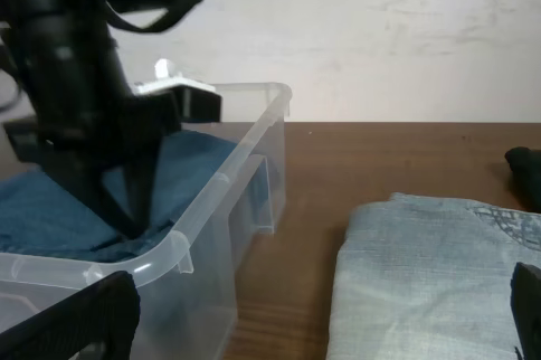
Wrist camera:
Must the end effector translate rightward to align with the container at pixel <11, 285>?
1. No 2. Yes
1.
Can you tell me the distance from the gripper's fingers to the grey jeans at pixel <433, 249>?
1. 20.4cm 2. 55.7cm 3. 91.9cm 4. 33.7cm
1.
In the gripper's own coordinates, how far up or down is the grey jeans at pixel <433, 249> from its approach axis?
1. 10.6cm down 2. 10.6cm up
1.
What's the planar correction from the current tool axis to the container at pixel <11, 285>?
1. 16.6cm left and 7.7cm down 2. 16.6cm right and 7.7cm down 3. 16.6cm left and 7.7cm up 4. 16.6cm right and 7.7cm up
1.
